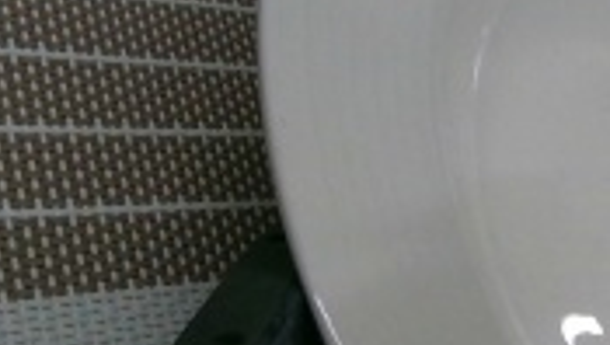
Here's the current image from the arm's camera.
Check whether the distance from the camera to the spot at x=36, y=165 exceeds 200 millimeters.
no

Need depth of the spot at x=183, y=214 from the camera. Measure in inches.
4.7

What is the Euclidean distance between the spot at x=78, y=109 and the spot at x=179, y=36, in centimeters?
2.3

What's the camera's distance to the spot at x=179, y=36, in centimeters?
13.5

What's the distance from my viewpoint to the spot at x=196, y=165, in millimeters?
124

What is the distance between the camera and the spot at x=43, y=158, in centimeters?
11.5

